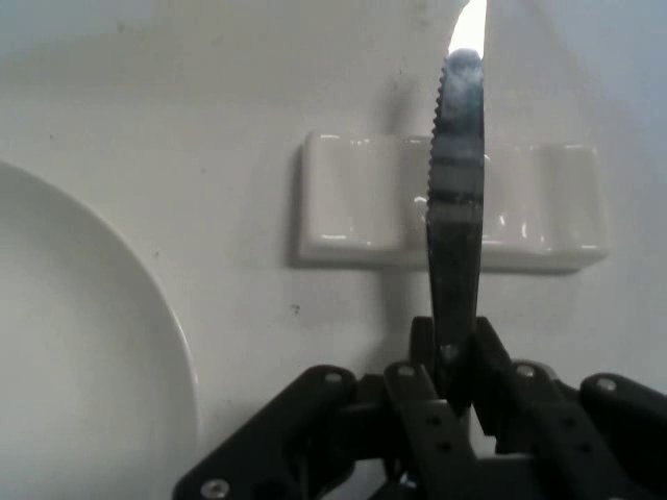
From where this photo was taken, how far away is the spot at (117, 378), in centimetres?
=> about 20.8 cm
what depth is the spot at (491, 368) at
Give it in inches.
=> about 5.8 in
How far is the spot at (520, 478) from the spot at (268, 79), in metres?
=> about 0.175 m
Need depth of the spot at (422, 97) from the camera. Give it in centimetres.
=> about 24.2 cm
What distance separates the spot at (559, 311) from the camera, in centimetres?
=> about 23.3 cm
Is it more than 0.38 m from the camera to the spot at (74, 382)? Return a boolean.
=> false
